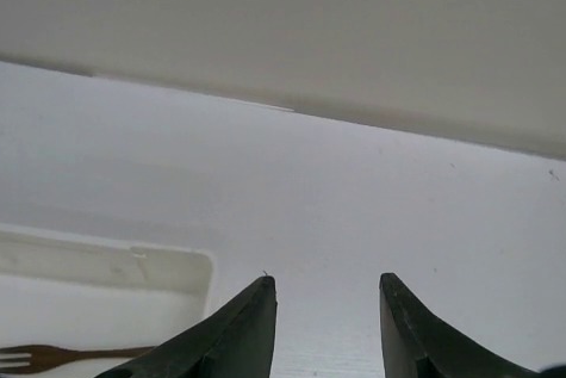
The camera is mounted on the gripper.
Q1. If a tag for the gripper must sit beside it facing the copper fork @ 33,358, should it go on the gripper's left or right side?
A1. left

Q2. If the image were cropped to keep only x >= width / 2, would the copper fork @ 33,358 be cut out?
A2. yes

